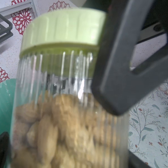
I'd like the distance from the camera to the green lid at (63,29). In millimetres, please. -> 46mm.
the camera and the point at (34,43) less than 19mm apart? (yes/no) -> No.
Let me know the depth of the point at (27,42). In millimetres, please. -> 48mm.
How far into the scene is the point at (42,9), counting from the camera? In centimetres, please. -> 60.5cm.
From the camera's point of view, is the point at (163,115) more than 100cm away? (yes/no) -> No.
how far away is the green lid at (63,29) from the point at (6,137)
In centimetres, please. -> 9.5cm.
